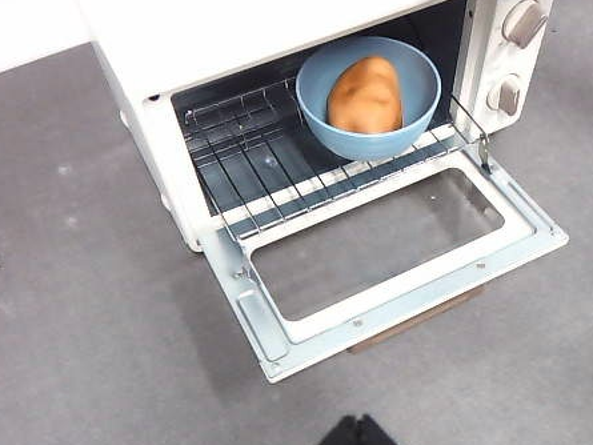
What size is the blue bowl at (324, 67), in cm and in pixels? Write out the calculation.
Real span ≈ 12.3 cm
Opposite edges: (297, 99), (439, 99)
Span in the image = 439 − 297 = 142 px
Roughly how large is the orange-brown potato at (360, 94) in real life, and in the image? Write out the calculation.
Real span ≈ 6.1 cm
Opposite edges: (329, 94), (399, 94)
Span in the image = 399 − 329 = 70 px
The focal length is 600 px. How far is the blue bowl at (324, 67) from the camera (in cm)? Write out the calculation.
Distance from the camera = focal length × real span ÷ span in the image = 600 × 12.3 ÷ 142 = 52.0 cm
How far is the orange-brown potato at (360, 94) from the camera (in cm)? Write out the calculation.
Distance from the camera = focal length × real span ÷ span in the image = 600 × 6.1 ÷ 70 = 52.3 cm
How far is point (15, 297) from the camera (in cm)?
55.6
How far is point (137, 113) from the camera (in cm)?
41.0
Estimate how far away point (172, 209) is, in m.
0.526
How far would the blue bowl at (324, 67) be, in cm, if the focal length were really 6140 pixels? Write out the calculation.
Distance from the camera = focal length × real span ÷ span in the image = 6140 × 12.3 ÷ 142 = 531.8 cm
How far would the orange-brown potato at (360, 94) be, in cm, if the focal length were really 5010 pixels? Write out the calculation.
Distance from the camera = focal length × real span ÷ span in the image = 5010 × 6.1 ÷ 70 = 436.6 cm
